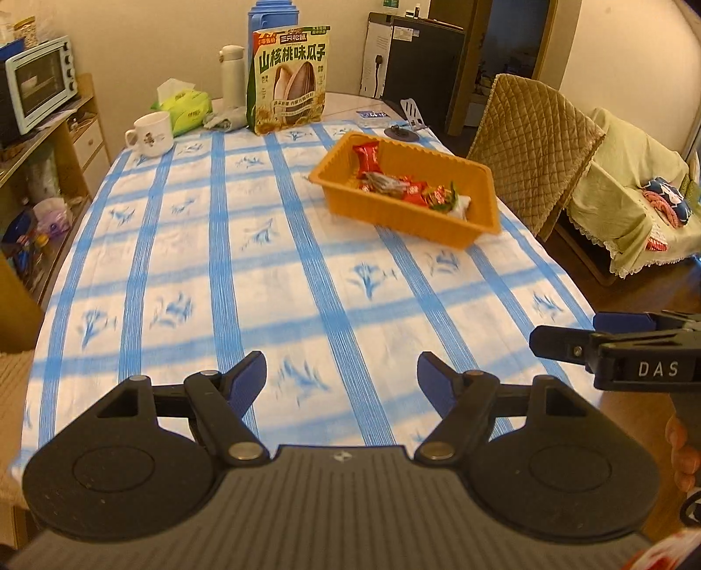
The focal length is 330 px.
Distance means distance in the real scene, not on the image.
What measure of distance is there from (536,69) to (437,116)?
4.113 feet

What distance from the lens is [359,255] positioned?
1.433ft

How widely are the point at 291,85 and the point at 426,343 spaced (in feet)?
2.004

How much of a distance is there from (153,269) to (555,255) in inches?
81.93

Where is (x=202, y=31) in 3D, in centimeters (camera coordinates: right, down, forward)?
(-56.5, -99.7, 95.9)

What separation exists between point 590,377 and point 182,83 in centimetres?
100.2

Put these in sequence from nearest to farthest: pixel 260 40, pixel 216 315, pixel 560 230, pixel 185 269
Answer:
pixel 216 315 < pixel 185 269 < pixel 260 40 < pixel 560 230

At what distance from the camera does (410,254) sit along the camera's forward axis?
1.469ft

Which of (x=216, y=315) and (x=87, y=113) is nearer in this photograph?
(x=216, y=315)

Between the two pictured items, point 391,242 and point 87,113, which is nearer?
point 391,242

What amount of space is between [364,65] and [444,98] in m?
0.403

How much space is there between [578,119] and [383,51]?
0.735m

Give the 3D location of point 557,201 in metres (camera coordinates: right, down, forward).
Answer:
(0.657, -0.229, 0.822)

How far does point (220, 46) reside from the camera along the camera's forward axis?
3.397ft

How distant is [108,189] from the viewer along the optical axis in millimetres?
513

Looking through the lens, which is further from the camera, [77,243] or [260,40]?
[260,40]

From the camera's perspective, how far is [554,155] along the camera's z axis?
0.777 m

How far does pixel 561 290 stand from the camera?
0.431m

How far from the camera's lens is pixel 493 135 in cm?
96.9

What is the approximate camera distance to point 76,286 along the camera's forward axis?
1.154ft

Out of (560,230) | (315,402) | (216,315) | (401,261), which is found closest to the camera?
(315,402)

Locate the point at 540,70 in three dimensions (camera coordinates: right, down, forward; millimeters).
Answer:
(1319, -1366, 1545)

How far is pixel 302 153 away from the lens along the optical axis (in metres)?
0.627
